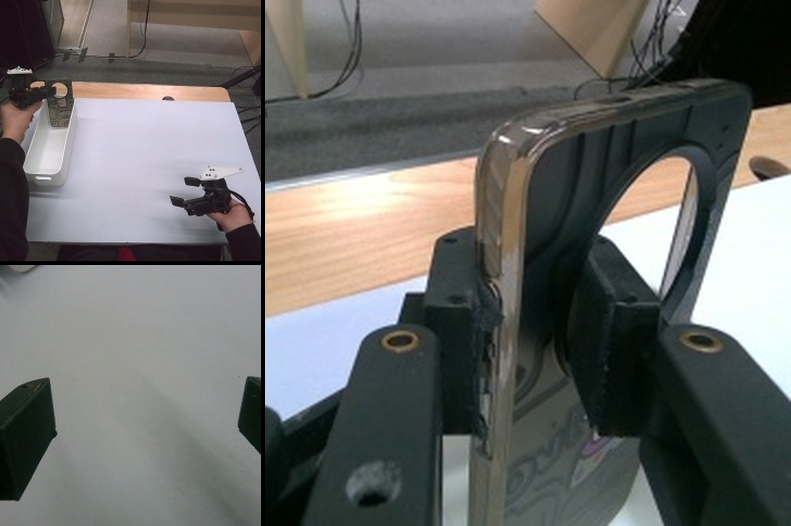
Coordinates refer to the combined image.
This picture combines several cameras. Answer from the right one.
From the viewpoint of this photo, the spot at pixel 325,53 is 4.8 ft away.
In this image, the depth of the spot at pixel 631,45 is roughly 6.4 ft.
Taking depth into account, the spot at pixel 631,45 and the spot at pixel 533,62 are 1.4 ft apart.
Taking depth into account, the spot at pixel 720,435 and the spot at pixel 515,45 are 6.8 ft apart.
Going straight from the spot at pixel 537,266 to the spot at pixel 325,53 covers 5.5 ft.
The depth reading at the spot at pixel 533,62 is 6.1 ft.
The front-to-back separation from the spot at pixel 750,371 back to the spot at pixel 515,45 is 6.1 ft.
